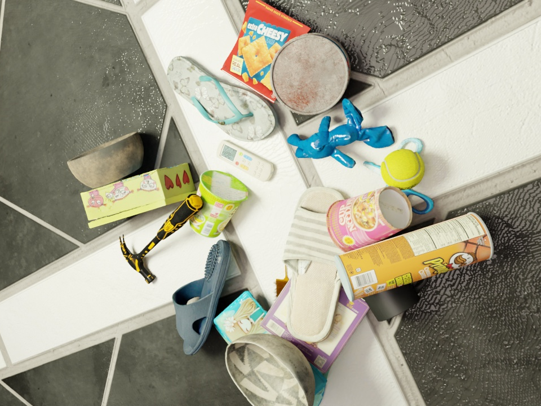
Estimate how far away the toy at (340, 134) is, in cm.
87.1
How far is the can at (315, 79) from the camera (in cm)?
87.2
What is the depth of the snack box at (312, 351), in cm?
93.1
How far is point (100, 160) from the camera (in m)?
1.059
